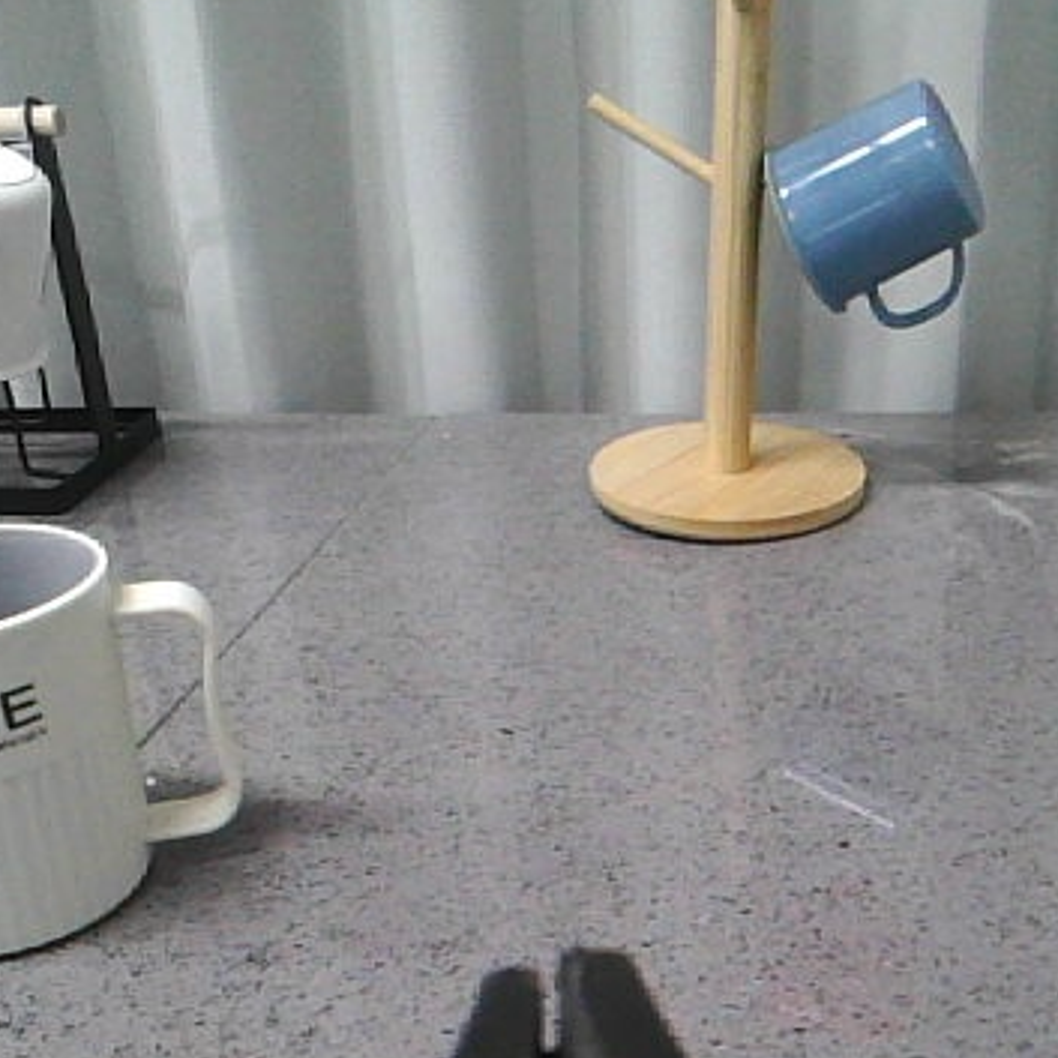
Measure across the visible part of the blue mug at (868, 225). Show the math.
Physical span ~ 7.2 cm
Edge pixels: (801, 260), (972, 174)
Apparent span = sqrt((972 - 801)**2 + (260 - 174)**2) = 191 px
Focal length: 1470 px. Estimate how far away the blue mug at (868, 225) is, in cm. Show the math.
Distance from the camera = focal length * physical span / apparent span = 1470 * 7.2 / 191 = 55.4 cm
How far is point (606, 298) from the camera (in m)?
0.809
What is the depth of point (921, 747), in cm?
47.1
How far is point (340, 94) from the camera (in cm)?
78.5
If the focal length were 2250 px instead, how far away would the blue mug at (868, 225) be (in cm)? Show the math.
Distance from the camera = focal length * physical span / apparent span = 2250 * 7.2 / 191 = 84.8 cm
